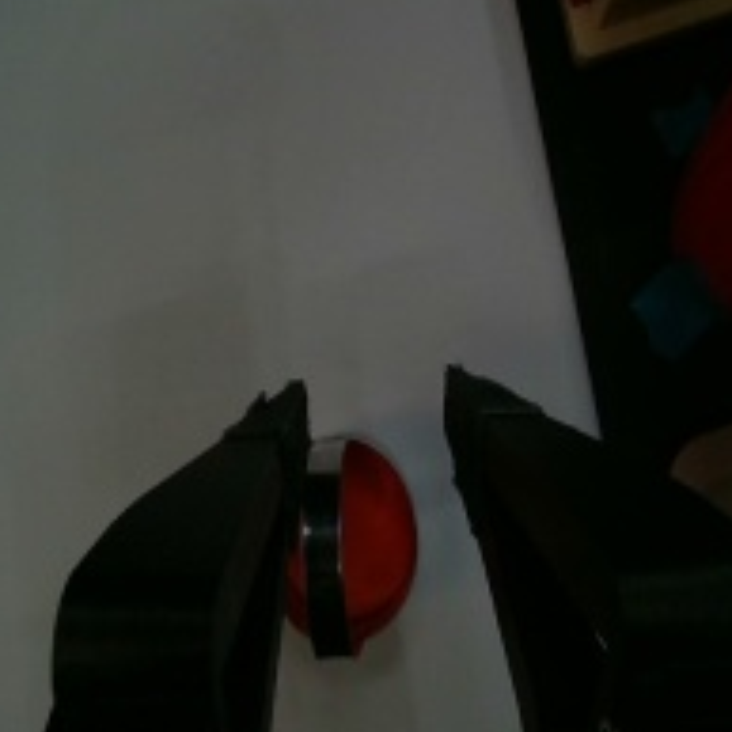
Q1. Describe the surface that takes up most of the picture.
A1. It is a plain, pale white or grey flat surface in dim light.

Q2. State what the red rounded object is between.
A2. The red rounded object is between the two gripper fingers.

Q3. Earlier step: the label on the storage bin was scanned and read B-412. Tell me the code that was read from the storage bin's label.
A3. The storage bin's label read B-412.

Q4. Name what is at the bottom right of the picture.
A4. A black gripper finger

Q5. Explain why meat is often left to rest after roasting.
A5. Resting lets the juices settle back through the meat so that fewer run out when it is cut.

Q6. In this picture, how far from the camera is point column 415, row 20? Use centimetres. Tell me briefly.
A6. Around 24.6 centimeters.

Q7. At what distance from the camera does point column 669, row 130 appear? Use centimetres. Answer in a sentence.
A7. It's 23.6 centimeters away.

